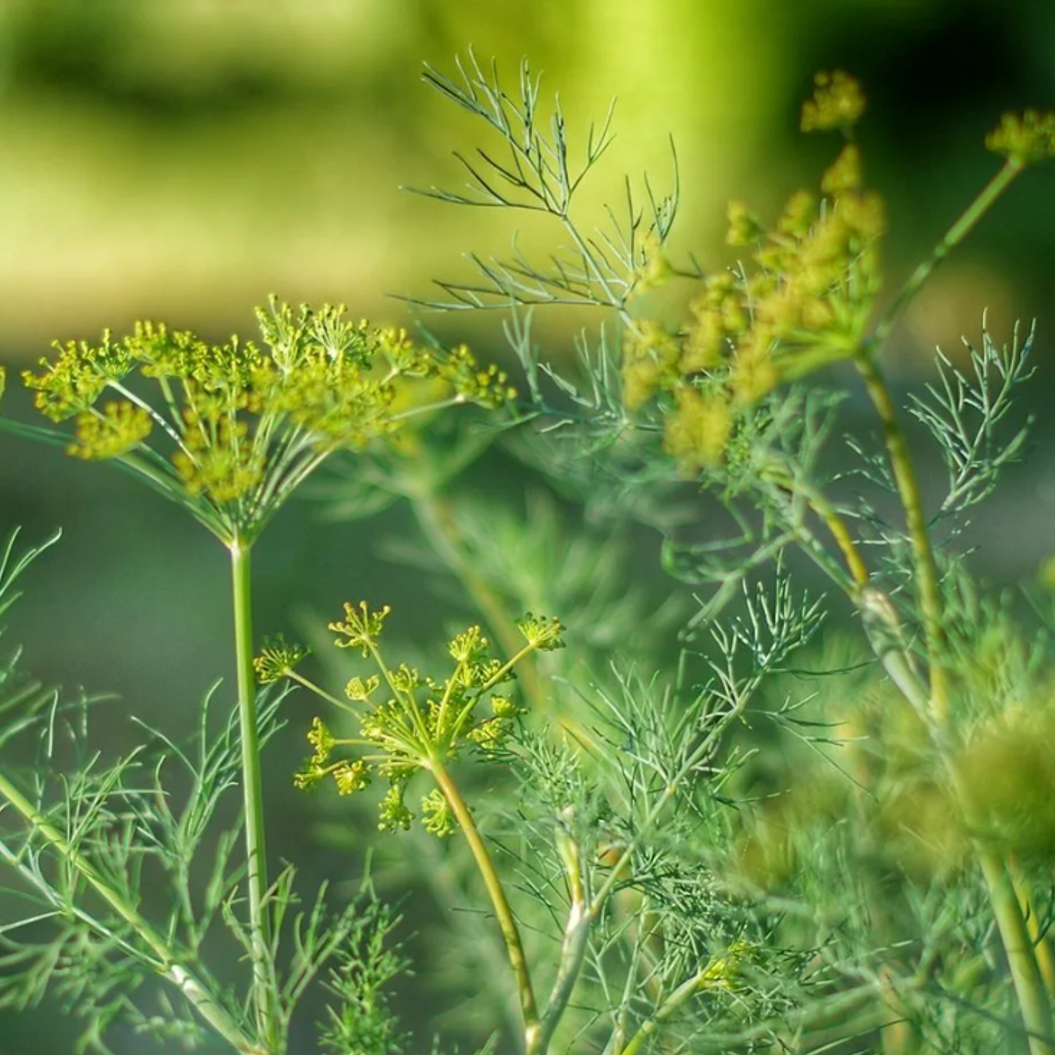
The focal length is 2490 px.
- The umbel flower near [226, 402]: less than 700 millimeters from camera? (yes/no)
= Yes
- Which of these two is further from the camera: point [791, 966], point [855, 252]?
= point [791, 966]
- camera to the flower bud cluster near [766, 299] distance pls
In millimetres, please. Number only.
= 418
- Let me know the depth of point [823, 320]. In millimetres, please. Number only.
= 405
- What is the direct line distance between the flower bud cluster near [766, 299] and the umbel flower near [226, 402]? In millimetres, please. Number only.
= 102
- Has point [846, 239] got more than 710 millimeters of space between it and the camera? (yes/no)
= No
